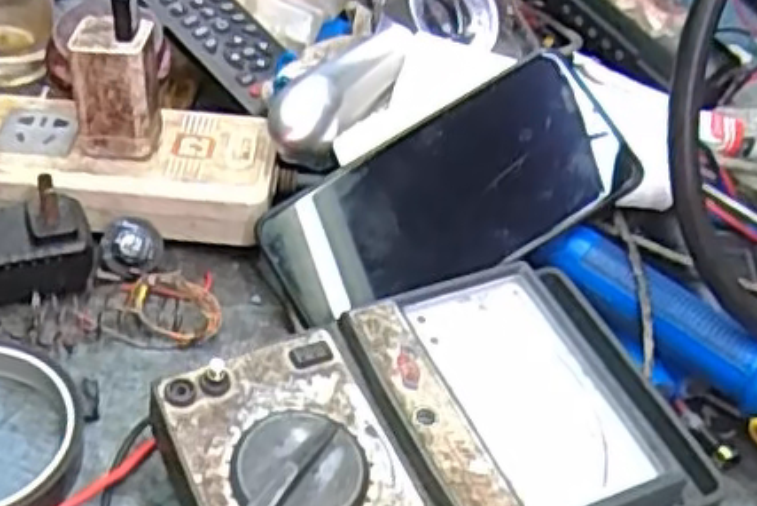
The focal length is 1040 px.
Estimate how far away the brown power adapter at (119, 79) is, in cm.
47.6
